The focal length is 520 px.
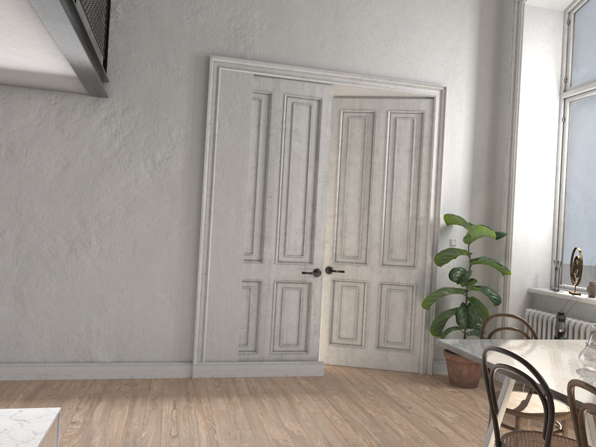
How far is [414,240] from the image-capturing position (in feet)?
17.4

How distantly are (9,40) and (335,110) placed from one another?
10.2 feet

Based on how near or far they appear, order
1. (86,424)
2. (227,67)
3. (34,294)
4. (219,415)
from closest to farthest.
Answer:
(86,424) → (219,415) → (34,294) → (227,67)

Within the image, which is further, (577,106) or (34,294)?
(577,106)

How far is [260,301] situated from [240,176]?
1.19 m

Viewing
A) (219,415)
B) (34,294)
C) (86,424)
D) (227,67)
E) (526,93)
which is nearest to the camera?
(86,424)

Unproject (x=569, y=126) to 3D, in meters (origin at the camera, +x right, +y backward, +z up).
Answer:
(2.68, -5.09, 1.01)

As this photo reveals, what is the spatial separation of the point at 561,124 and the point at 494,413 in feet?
12.3

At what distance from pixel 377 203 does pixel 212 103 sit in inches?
76.0

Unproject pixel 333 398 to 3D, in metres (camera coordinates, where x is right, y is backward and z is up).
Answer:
(0.29, -4.30, -1.42)

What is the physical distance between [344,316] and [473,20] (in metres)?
3.35

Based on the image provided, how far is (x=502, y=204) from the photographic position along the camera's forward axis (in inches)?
206

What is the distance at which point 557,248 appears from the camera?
5.13 m

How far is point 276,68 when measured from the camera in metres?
4.85

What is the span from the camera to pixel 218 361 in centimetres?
475

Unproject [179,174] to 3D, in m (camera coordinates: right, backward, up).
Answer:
(-1.07, -4.66, 0.48)

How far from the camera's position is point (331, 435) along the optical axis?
3509 mm

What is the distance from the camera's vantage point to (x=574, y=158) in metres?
5.00

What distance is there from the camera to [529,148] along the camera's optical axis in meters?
5.10

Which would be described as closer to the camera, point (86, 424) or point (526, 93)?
point (86, 424)

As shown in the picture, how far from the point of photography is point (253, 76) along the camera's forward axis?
15.8 ft

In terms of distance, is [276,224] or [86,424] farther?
[276,224]

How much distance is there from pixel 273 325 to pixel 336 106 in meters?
2.34
